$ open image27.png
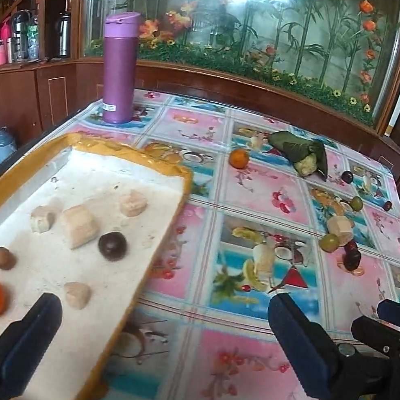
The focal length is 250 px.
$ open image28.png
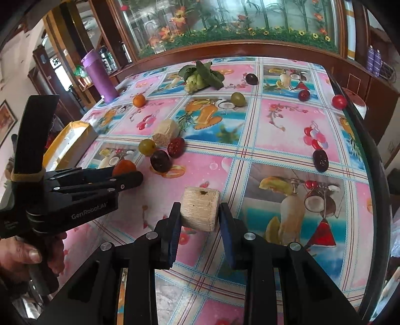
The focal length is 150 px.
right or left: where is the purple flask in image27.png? left
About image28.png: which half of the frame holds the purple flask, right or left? left
